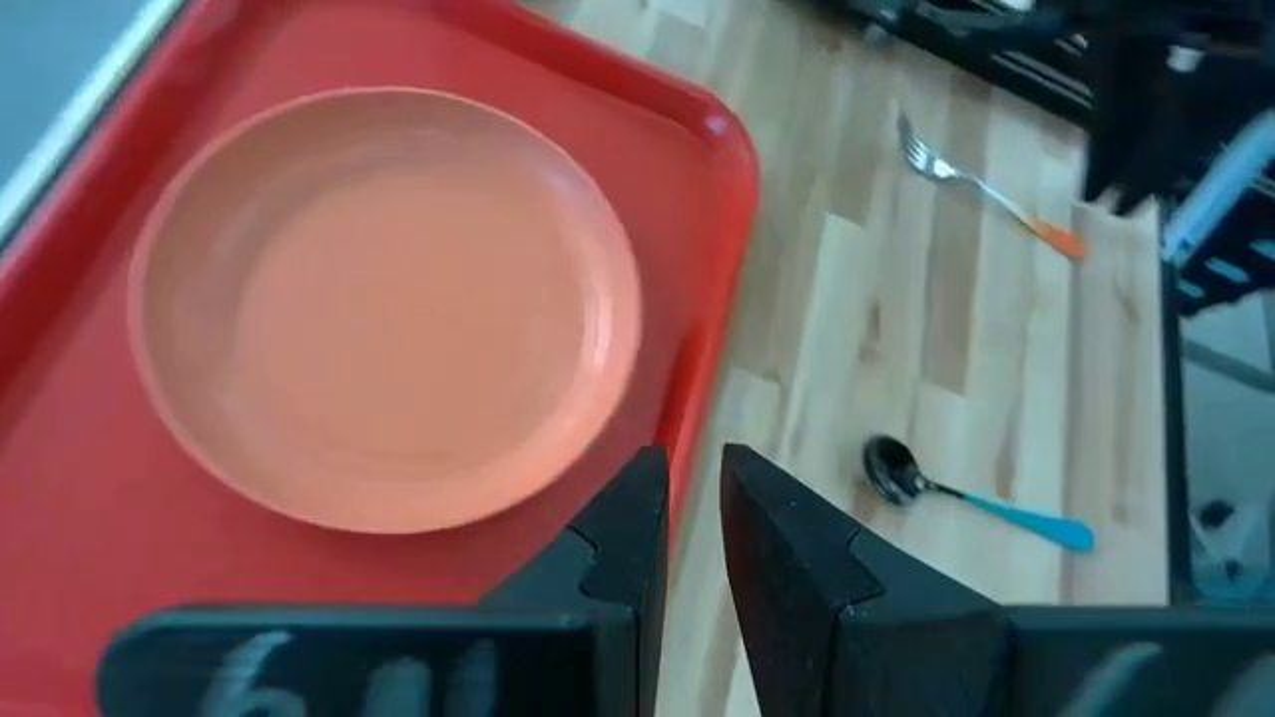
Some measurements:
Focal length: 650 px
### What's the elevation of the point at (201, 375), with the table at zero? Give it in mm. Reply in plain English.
It's 24 mm up.

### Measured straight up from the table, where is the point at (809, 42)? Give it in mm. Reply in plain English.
It's 0 mm up.

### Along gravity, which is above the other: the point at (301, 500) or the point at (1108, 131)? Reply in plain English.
The point at (1108, 131) is higher.

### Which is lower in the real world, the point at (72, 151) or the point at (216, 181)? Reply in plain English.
The point at (72, 151) is lower.

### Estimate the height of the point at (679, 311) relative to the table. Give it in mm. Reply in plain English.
It's 0 mm up.

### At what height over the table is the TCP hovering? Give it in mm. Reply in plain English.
The tips are 272 mm up.

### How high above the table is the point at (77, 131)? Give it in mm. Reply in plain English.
Its height is 17 mm.

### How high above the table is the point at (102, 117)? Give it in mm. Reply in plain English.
It's 16 mm up.

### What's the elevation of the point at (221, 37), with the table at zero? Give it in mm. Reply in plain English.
Its height is 15 mm.

